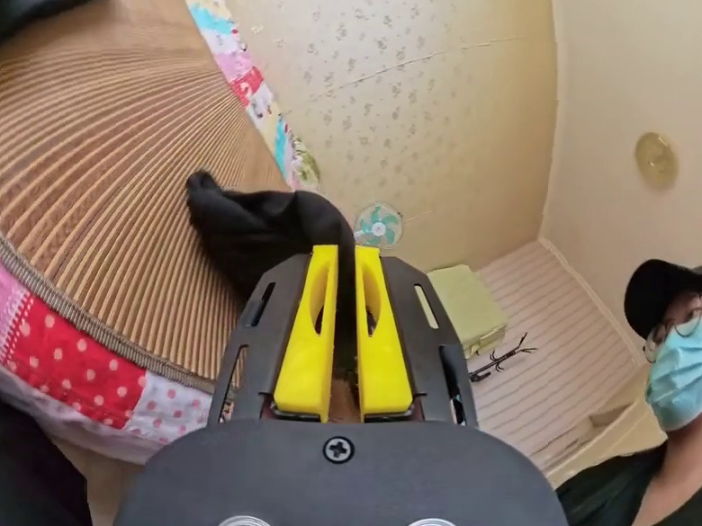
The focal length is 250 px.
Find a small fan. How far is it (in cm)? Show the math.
Position in the image: (381, 227)
Edges: (357, 221), (403, 229)
Span in the image = √((403 - 357)² + (229 - 221)²) = 47 px
Physical span ≈ 35.5 cm
Depth = focal length · physical span / span in the image = 250 · 35.5 / 47 = 188.8 cm
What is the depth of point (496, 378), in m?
2.209
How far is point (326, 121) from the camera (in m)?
1.568
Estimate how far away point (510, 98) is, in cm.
161.7
